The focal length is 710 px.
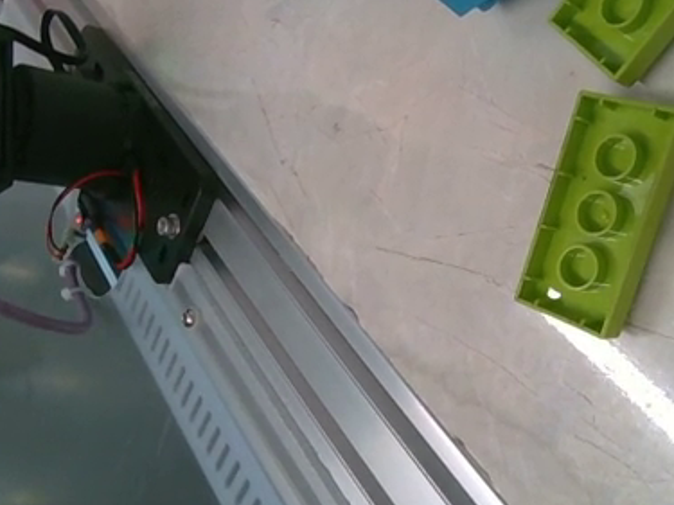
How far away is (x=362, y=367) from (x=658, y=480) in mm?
122

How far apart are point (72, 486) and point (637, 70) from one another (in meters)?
0.434

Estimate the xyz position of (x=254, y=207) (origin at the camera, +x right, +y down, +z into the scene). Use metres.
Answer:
(-0.038, -0.021, 0.338)

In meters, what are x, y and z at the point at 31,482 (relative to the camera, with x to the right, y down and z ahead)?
(-0.224, 0.170, 0.530)

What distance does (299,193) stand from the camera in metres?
0.313

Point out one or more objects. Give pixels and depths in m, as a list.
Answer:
- loose green brick [606,211]: 0.195 m

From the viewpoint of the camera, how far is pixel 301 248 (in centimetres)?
31.0

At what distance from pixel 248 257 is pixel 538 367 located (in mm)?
164

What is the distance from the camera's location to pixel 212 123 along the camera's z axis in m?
0.371

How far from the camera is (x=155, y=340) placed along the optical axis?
15.79 inches

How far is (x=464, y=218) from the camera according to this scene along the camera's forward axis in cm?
24.2

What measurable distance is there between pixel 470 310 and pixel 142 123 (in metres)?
0.241

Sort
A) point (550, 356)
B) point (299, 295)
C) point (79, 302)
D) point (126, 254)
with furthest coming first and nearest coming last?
point (79, 302), point (126, 254), point (299, 295), point (550, 356)

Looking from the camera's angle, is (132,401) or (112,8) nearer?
(132,401)

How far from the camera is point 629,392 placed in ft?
0.631

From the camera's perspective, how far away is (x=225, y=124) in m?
0.362

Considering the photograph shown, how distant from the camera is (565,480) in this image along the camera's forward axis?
0.675 ft

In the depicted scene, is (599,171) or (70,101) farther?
(70,101)
